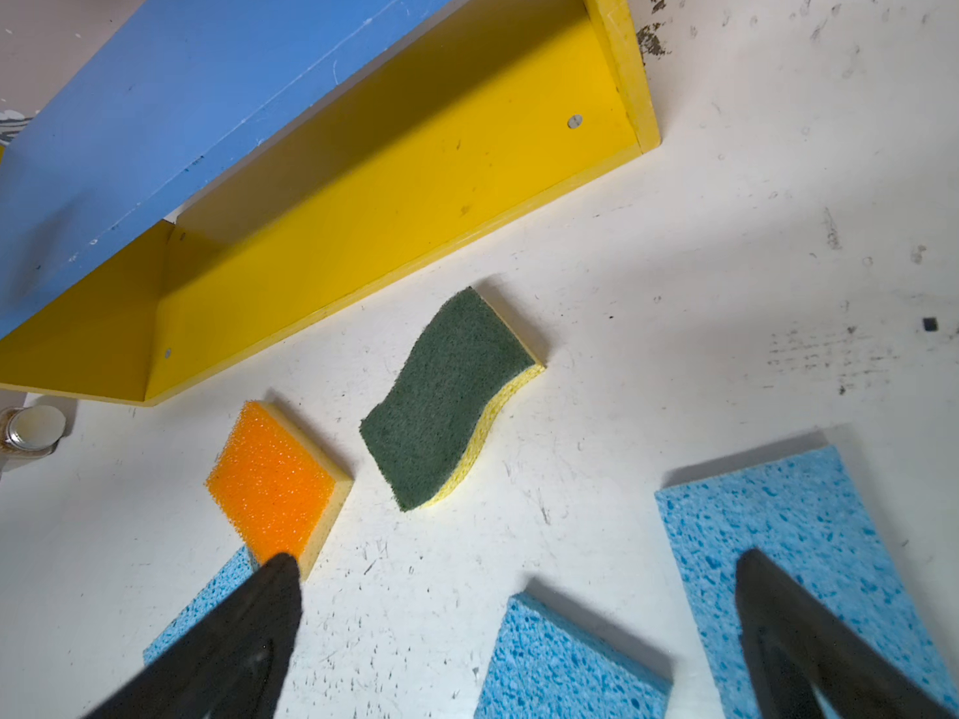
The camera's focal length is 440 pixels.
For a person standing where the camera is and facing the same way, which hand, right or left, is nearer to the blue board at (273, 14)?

left

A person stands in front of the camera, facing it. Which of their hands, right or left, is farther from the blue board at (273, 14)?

left

